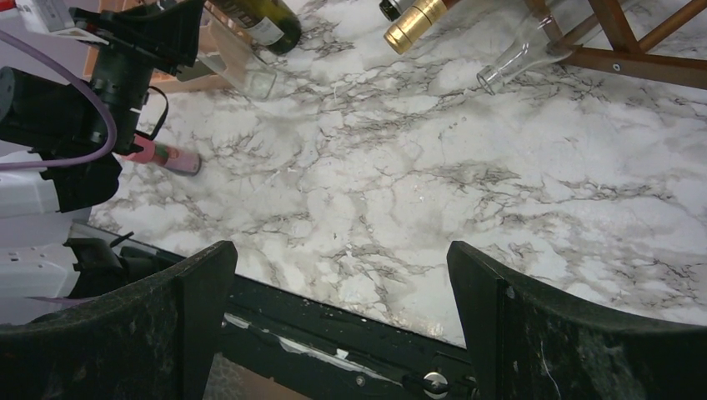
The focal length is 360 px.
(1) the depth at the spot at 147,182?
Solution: 69.4cm
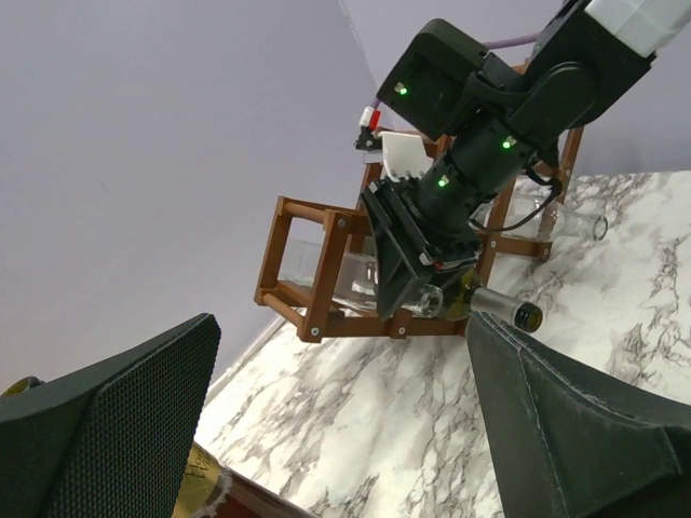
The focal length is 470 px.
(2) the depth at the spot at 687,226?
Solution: 53.5cm
